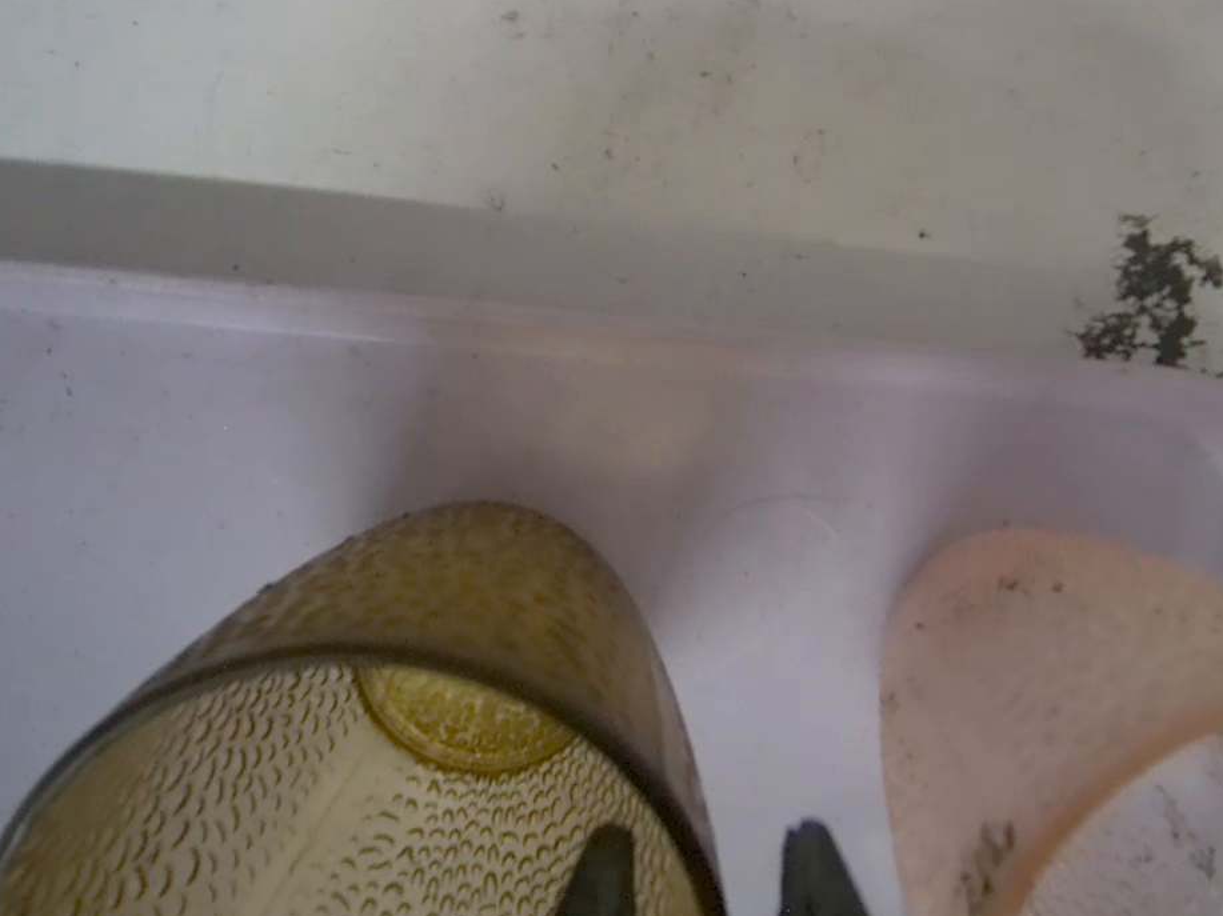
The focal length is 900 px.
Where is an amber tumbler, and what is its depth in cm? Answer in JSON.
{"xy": [275, 883], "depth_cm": 12.5}
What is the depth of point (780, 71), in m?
0.155
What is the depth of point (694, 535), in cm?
16.3
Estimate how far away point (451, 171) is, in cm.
15.2
